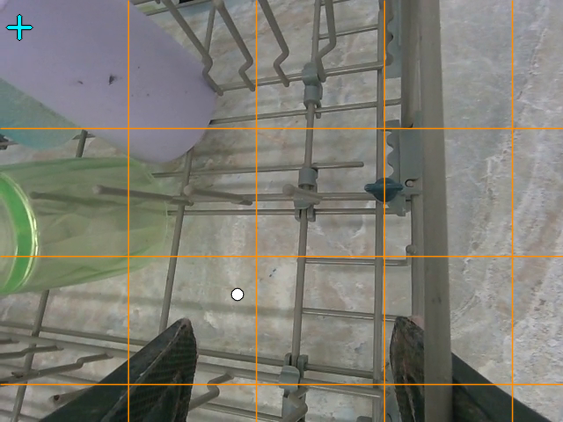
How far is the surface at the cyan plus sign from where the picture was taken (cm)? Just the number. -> 13.2
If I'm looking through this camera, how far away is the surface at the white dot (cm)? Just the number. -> 24.5
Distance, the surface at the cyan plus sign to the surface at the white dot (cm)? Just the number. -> 18.6
